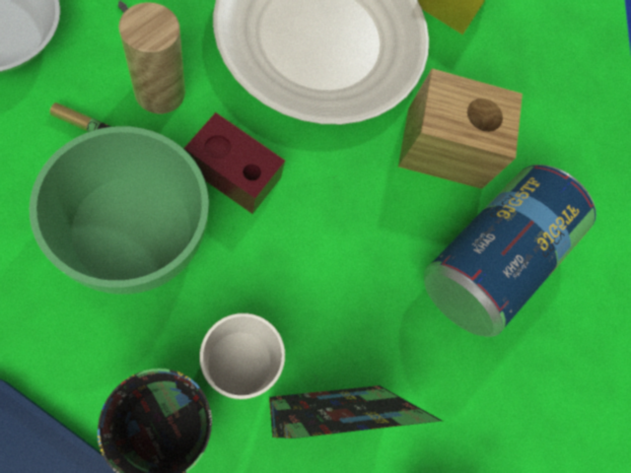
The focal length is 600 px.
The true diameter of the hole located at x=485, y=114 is 2.8cm.
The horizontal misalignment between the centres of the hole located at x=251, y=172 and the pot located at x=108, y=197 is 9.0cm.
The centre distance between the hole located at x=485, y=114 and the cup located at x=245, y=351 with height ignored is 24.3cm.
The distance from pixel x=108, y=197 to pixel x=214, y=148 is 8.3cm.
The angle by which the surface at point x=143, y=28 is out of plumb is 90 deg.
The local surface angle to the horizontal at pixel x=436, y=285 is 90 deg.
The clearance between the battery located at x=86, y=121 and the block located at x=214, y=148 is 6.1cm.
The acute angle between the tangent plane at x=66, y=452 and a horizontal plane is 0 deg.
